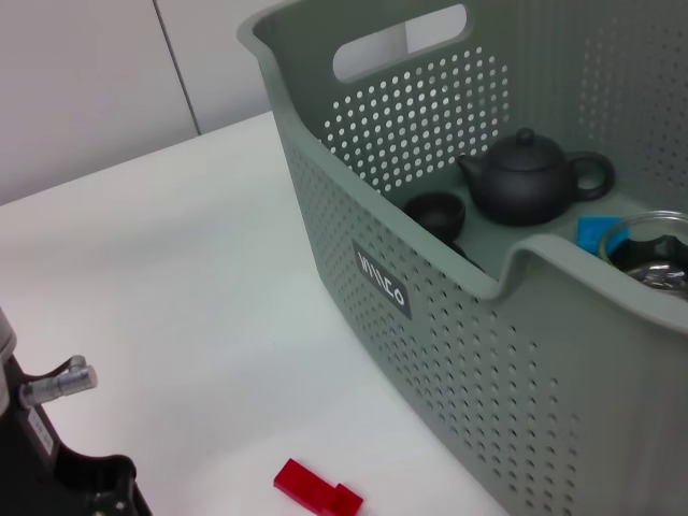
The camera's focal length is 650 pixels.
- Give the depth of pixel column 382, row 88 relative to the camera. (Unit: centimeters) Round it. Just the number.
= 48
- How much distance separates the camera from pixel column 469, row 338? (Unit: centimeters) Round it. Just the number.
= 27
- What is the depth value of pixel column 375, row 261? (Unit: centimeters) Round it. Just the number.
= 33
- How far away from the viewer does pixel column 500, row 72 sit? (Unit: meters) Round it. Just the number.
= 0.51
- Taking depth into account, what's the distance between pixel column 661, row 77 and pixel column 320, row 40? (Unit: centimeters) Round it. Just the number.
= 23
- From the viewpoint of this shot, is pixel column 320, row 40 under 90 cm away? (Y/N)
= Y.
